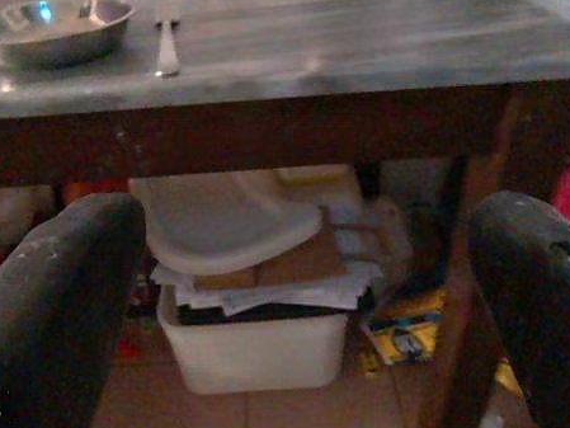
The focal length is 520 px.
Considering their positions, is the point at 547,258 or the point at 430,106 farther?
the point at 430,106

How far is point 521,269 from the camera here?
0.266 feet

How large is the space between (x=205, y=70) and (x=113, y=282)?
0.313 metres

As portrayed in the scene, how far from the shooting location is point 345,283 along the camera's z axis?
834 millimetres

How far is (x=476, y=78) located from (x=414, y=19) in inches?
4.70

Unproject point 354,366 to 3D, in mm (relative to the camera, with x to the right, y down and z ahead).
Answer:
(135, 292, 1005)

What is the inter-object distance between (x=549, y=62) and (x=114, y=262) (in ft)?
1.226

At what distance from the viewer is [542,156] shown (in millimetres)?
435

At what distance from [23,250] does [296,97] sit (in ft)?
1.089

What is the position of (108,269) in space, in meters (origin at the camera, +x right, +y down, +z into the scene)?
(-0.028, 0.009, 0.082)

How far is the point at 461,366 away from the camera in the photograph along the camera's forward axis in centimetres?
61.5

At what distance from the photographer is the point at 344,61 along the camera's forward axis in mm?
373

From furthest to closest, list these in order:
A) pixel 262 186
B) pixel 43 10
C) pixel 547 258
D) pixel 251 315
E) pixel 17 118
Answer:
pixel 262 186, pixel 251 315, pixel 43 10, pixel 17 118, pixel 547 258

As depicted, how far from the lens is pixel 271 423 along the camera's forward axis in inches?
36.16

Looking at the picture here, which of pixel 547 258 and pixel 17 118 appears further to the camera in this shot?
pixel 17 118

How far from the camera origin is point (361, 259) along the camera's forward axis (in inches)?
34.42

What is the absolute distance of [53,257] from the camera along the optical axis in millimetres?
70
